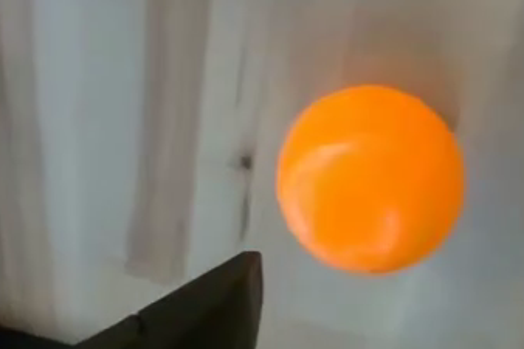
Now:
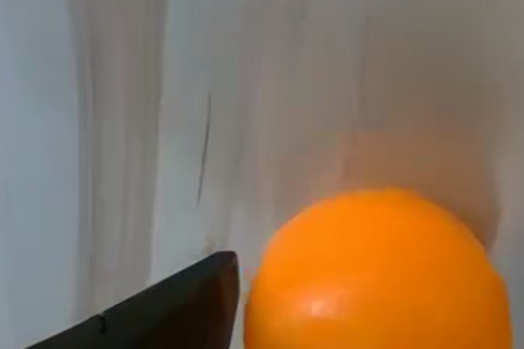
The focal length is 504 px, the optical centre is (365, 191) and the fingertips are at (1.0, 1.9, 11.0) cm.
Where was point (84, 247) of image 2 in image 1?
[143, 150]
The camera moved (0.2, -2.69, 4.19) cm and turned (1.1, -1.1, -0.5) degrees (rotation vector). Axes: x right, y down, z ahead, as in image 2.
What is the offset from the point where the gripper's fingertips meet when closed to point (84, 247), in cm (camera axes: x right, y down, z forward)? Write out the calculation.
Match in image 1: (143, 150)
Lens distortion: small
Without the rotation = (143, 150) rotated by (-1.1, 1.1, 0.5) degrees = (155, 158)
Shift in y = 158 - 247 = -89 px
Pixels from centre = 158 - 191 = -33 px
Depth = (focal length · move down - pixels from centre · move ahead) / shift = (504 · (-2.69) - (-33) · 4.19) / (-89) = (-1355.76 - (-138.27)) / (-89) = -1217.49 / (-89) = 13.7 cm
Right of the camera = (x - centre x) · depth / focal length = (84 - 365) · 13.7 / 504 = -7.6 cm
Down from the camera = (y - centre y) · depth / focal length = (247 - 191) · 13.7 / 504 = 1.5 cm
From the fingertips = (right, down, depth) - fingertips = (-7.6, 1.5, 13.7) - (1.0, 1.9, 11.0) = (-8.6, -0.4, 2.7) cm
Between the fingers? no
